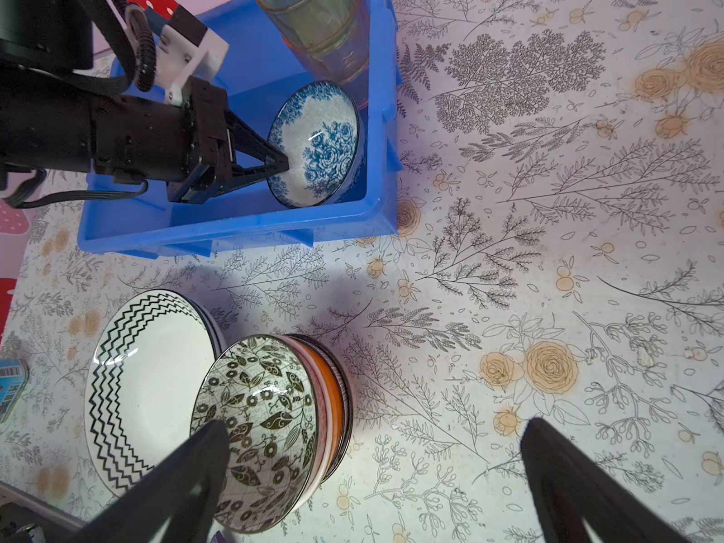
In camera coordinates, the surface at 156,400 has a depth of 0.384 m.
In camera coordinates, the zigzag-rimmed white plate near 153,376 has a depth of 0.392 m.
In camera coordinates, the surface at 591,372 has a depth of 0.233 m.
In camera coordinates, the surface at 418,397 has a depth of 0.281 m.
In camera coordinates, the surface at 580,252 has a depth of 0.249 m.
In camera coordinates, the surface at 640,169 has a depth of 0.241 m.
